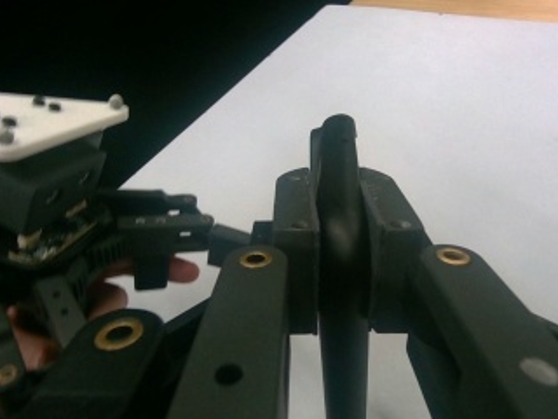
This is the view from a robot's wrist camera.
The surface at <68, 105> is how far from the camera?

About 7.1 inches from the camera.

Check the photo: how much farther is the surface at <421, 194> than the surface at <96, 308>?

3.4 inches, approximately.

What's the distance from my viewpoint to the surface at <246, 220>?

Somewhere near 14.5 inches.

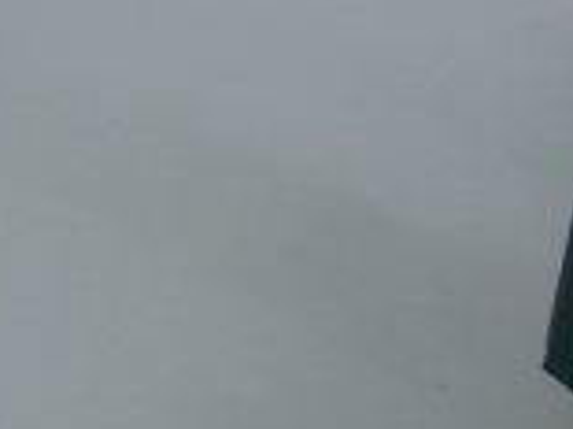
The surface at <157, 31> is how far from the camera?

About 10.8 inches from the camera.

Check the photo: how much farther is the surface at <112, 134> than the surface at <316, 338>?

1.7 inches, approximately.

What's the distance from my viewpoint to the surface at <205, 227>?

Somewhere near 9.1 inches.

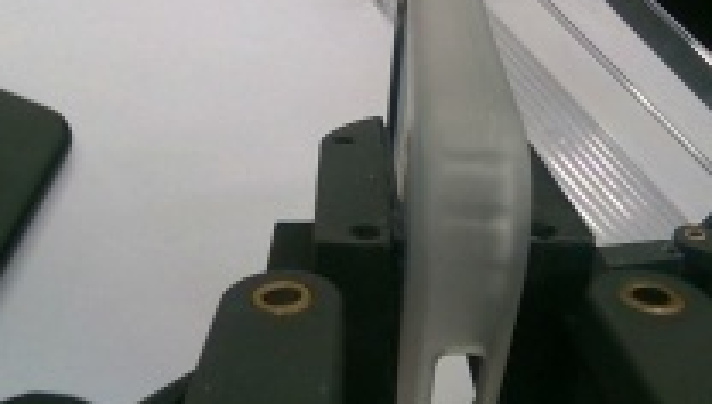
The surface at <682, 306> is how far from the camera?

About 2.9 inches from the camera.

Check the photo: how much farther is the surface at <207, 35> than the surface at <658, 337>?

10.4 inches, approximately.

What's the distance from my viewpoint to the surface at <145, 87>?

Somewhere near 11.6 inches.

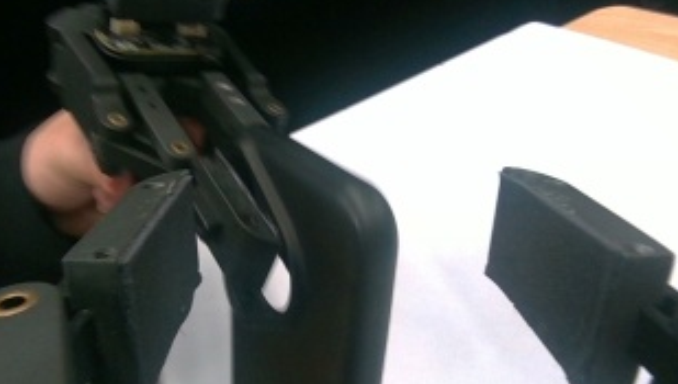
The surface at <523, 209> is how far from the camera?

About 3.8 inches from the camera.

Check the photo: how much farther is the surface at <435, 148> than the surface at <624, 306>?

14.8 inches, approximately.

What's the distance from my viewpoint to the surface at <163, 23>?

Somewhere near 7.8 inches.

